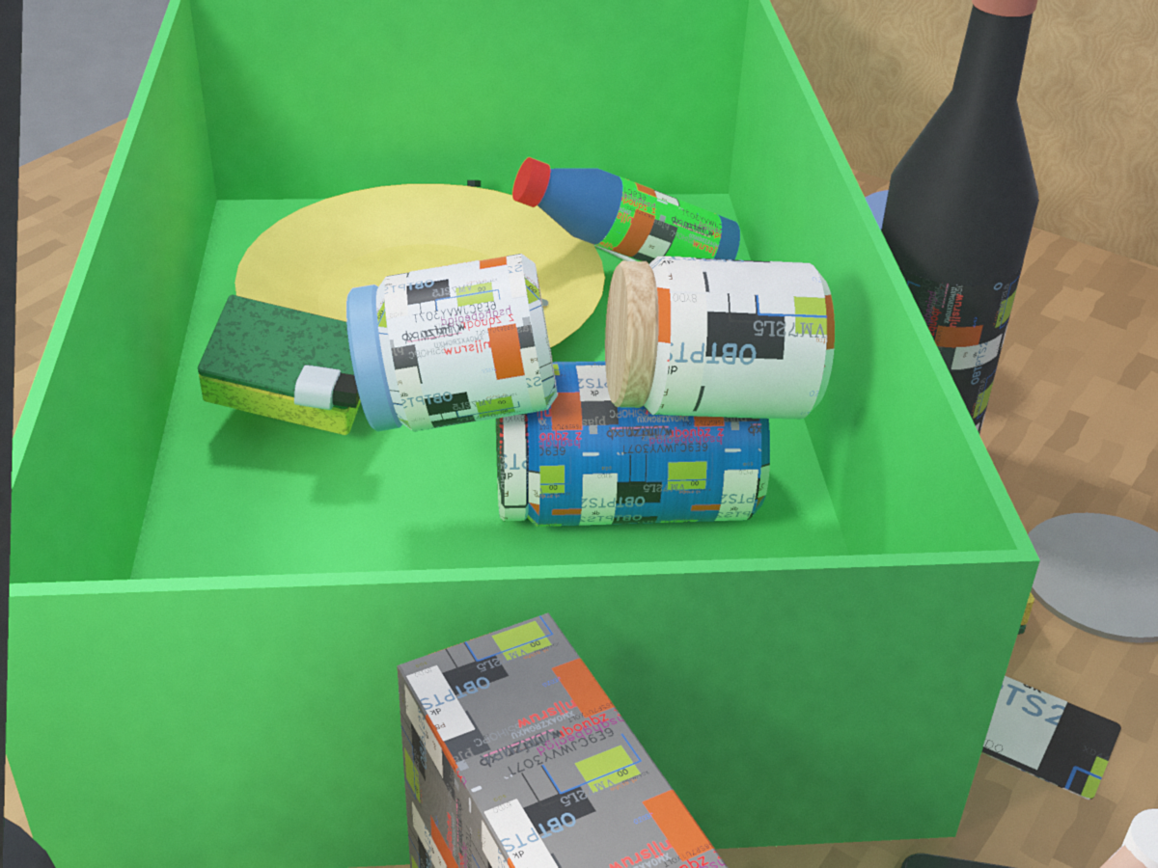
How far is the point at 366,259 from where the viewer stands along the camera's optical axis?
101.7 cm

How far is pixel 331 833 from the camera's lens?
623mm

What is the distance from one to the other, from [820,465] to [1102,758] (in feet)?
0.782

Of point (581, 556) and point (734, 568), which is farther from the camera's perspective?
point (581, 556)

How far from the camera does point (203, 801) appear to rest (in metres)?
0.603

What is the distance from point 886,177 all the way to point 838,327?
1.254 ft

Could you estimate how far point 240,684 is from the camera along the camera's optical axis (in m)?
0.562

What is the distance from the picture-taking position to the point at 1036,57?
103.7 centimetres

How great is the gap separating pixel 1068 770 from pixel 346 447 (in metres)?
0.434

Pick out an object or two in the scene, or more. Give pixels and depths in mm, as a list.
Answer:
- jar [625,460]: 760 mm

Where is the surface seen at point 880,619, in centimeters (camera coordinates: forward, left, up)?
(56.9, -11.7, -7.2)

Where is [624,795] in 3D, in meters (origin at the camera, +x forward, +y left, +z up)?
(0.470, -0.015, -0.116)

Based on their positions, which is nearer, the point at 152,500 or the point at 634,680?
the point at 634,680

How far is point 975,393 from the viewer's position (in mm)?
799

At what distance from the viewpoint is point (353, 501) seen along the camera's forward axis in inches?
32.53

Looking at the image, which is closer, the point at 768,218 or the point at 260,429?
the point at 260,429

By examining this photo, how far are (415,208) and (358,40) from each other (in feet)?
0.404

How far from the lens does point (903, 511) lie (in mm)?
703
